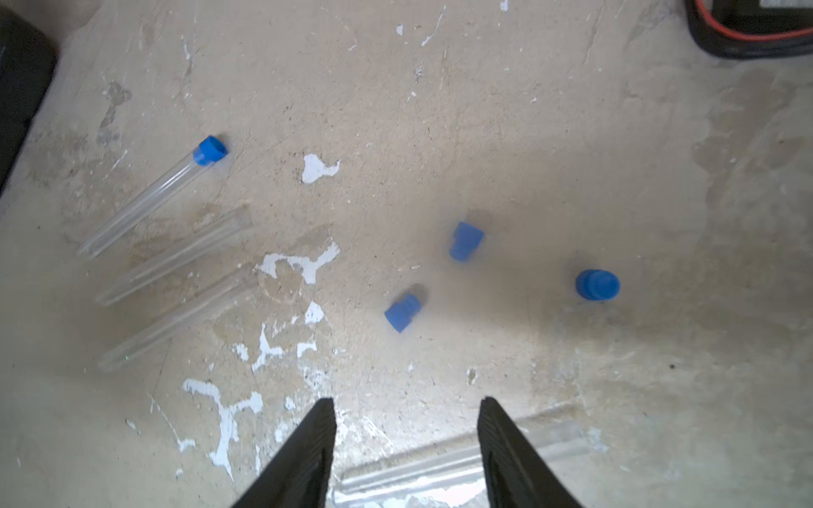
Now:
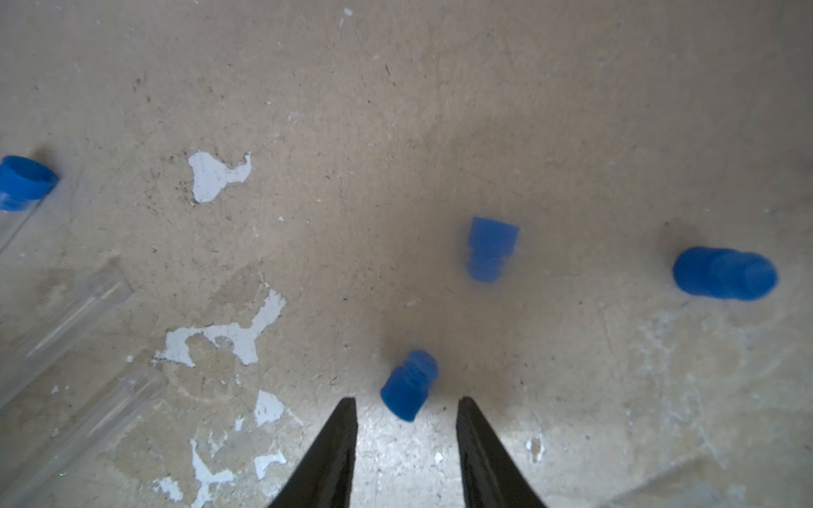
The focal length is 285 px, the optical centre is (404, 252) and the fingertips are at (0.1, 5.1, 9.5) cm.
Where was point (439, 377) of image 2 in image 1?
[421, 313]
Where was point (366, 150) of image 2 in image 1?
[406, 172]
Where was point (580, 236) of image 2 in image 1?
[523, 248]
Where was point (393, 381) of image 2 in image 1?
[393, 310]
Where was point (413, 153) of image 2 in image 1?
[433, 180]
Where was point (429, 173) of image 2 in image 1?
[440, 193]
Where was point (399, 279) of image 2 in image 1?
[410, 251]
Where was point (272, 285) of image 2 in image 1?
[334, 239]
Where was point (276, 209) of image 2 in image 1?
[347, 195]
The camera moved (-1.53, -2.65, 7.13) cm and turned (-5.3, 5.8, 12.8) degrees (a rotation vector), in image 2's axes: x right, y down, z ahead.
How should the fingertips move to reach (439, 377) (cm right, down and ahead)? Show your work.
Same point in image 1: (421, 313)
Lens distortion: small
With the camera's turn undone = (421, 313) rotated by (5.3, -5.8, -12.8) degrees = (402, 284)
Parallax in y = 284 - 377 = -93 px
Pixels from centre = 284 - 252 = 32 px
Depth = (focal length · move down - pixels from centre · move ahead) / parallax = (285 · (-2.65) - 32 · 7.13) / (-93) = (-755.25 - 228.16) / (-93) = -983.41 / (-93) = 10.6 cm
Right of the camera ≈ 1.3 cm
Down from the camera ≈ 4.3 cm
Offset = (right, down, depth) - fingertips = (1.3, 4.3, 10.6) - (0.1, 5.1, 9.5) = (1.2, -0.8, 1.1) cm
Between the fingers? maybe
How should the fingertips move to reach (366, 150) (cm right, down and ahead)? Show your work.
Same point in image 1: (406, 172)
Lens distortion: small, but non-square pixels can throw off triangulation
Estimated depth ≈ 11.5 cm
Right of the camera ≈ -1.6 cm
Down from the camera ≈ -3.8 cm
Offset = (right, down, depth) - fingertips = (-1.6, -3.8, 11.5) - (0.1, 5.1, 9.5) = (-1.7, -8.9, 2.0) cm
Between the fingers? no
